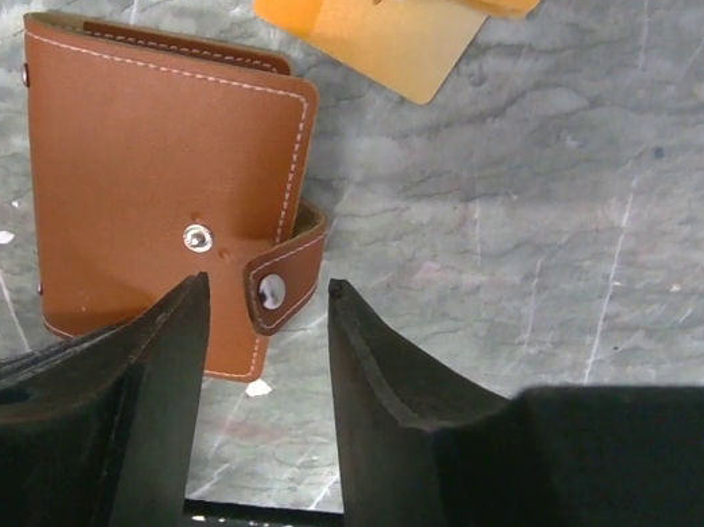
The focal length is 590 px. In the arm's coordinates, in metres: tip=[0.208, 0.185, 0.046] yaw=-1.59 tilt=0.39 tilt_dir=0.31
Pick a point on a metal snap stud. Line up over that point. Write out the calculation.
Metal snap stud: at (195, 237)
Going straight down, the gripper lands at: (266, 285)
Error right in the picture ≈ -0.024 m
Error up in the picture ≈ 0.003 m
Picture right, in the arm's axes = (cos(yaw), sin(yaw)) = (cos(-1.59), sin(-1.59)) = (-0.019, -1.000)
Picture up, in the arm's axes = (-sin(yaw), cos(yaw)) = (1.000, -0.019)
Move = error right × picture right + error up × picture up = -0.024 × (-0.019, -1.000) + 0.003 × (1.000, -0.019) = (0.003, 0.024) m
Goal = tip + move = (0.208, 0.185) + (0.003, 0.024) = (0.211, 0.209) m
Distance to move = √(0.003² + 0.024²) = 0.024 m
Lined up already (within 0.02 m)? 0.024 ≥ 0.02, so no
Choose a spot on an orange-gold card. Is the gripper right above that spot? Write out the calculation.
Orange-gold card: at (397, 35)
Going straight down, the gripper lands at: (266, 285)
Error right in the picture ≈ 0.029 m
Error up in the picture ≈ 0.057 m
Picture right, in the arm's axes = (cos(yaw), sin(yaw)) = (cos(-1.59), sin(-1.59)) = (-0.019, -1.000)
Picture up, in the arm's axes = (-sin(yaw), cos(yaw)) = (1.000, -0.019)
Move = error right × picture right + error up × picture up = 0.029 × (-0.019, -1.000) + 0.057 × (1.000, -0.019) = (0.056, -0.030) m
Goal = tip + move = (0.208, 0.185) + (0.056, -0.030) = (0.264, 0.155) m
Distance to move = √(0.056² + (-0.030)²) = 0.064 m
Lined up (within 0.02 m)? 0.064 ≥ 0.02, so no
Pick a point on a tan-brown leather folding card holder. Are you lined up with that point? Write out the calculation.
Tan-brown leather folding card holder: at (171, 116)
Going straight down, the gripper lands at: (266, 285)
Error right in the picture ≈ -0.027 m
Error up in the picture ≈ 0.038 m
Picture right, in the arm's axes = (cos(yaw), sin(yaw)) = (cos(-1.59), sin(-1.59)) = (-0.019, -1.000)
Picture up, in the arm's axes = (-sin(yaw), cos(yaw)) = (1.000, -0.019)
Move = error right × picture right + error up × picture up = -0.027 × (-0.019, -1.000) + 0.038 × (1.000, -0.019) = (0.039, 0.026) m
Goal = tip + move = (0.208, 0.185) + (0.039, 0.026) = (0.247, 0.211) m
Distance to move = √(0.039² + 0.026²) = 0.047 m
Lined up (within 0.02 m)? 0.047 ≥ 0.02, so no
